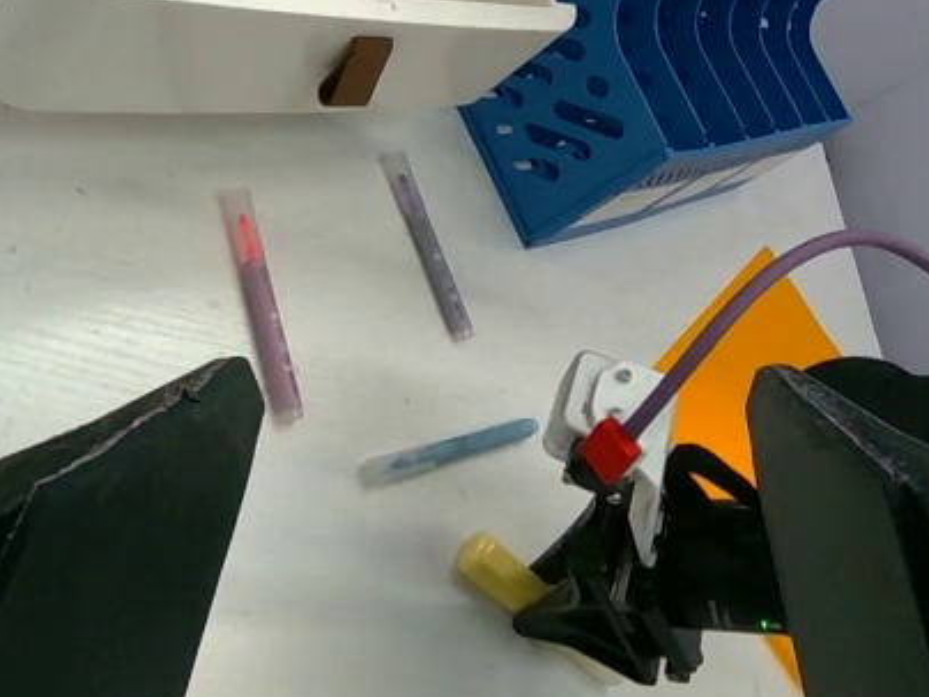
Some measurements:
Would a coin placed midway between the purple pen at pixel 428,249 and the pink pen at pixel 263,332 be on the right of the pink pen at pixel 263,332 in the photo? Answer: yes
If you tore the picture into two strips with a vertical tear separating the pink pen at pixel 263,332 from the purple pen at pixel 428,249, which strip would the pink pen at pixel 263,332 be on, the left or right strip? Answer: left
